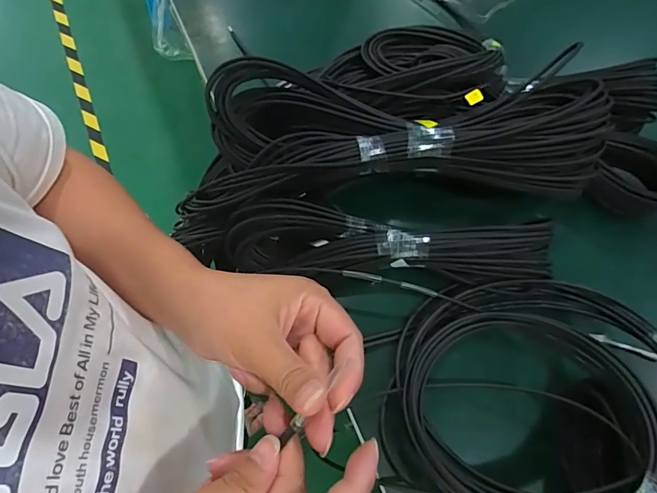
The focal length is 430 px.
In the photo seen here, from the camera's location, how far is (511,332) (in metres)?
0.613

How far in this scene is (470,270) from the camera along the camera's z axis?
0.606 metres

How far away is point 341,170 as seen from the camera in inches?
23.67

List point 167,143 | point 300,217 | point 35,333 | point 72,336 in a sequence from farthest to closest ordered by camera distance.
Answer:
point 167,143, point 300,217, point 72,336, point 35,333

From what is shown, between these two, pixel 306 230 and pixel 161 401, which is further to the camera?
pixel 306 230

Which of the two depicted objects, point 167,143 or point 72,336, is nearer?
point 72,336

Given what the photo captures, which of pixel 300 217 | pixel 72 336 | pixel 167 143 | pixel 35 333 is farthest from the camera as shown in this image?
pixel 167 143

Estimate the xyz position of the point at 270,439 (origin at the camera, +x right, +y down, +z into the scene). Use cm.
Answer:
(-3.3, 10.7, 23.7)

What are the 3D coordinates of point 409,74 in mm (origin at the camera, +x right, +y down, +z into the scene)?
(121, -260, 656)

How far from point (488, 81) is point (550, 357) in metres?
0.402

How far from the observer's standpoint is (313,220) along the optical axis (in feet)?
1.913

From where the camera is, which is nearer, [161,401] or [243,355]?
[243,355]

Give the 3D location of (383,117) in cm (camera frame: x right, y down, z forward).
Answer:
(7.9, -18.8, 63.2)

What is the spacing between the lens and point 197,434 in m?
0.305

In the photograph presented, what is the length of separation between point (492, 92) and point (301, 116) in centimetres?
29.4

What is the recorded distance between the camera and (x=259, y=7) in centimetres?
107.3

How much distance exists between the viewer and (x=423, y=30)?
0.772 m

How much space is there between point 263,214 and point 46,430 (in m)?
0.397

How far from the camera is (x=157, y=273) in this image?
28.6 centimetres

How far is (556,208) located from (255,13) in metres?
0.846

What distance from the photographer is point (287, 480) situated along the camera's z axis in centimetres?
22.8

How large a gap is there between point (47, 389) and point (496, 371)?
0.572 meters

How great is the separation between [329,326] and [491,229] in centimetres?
39.4
